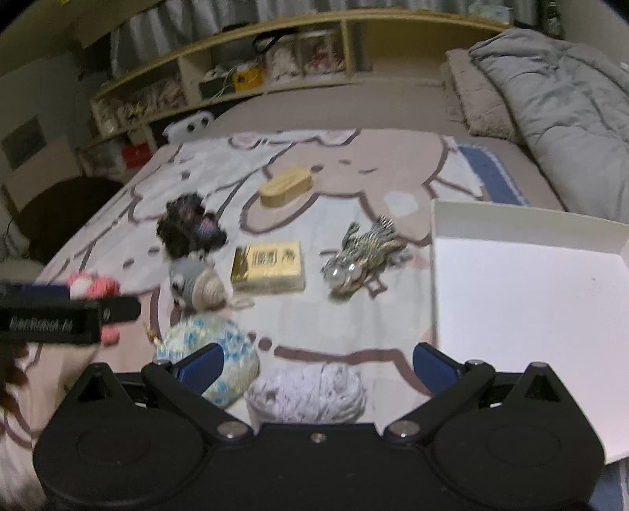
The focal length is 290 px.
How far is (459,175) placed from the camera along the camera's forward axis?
0.40 meters

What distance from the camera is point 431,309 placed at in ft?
0.85

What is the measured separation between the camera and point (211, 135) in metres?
0.72

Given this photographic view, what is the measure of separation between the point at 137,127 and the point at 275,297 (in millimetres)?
1503

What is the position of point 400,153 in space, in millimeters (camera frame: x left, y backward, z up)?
(-138, -476, 211)

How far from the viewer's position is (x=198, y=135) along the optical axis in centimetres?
74.9

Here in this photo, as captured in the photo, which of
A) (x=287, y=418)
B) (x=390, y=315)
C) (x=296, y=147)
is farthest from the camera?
(x=296, y=147)

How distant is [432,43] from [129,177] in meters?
1.62

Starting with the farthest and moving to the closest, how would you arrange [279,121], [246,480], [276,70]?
[276,70], [279,121], [246,480]

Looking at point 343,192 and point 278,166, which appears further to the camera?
point 278,166

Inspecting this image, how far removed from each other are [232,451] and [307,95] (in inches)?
41.71

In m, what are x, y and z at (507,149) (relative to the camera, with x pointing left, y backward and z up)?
(-0.434, -0.538, 0.287)

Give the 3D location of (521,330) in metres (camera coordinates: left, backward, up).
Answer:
(-0.183, -0.220, -0.053)

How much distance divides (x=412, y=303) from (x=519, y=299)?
0.374ft

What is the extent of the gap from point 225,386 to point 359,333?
0.402 feet

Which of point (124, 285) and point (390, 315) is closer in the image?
point (390, 315)

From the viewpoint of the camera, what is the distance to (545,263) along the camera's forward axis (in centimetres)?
26.6

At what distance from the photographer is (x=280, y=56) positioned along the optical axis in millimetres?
951

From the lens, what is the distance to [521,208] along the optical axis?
268 mm

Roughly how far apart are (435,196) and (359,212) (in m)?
0.11

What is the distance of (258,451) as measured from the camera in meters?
0.05

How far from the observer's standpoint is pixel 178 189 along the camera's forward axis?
19.32 inches

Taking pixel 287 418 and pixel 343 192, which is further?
pixel 343 192
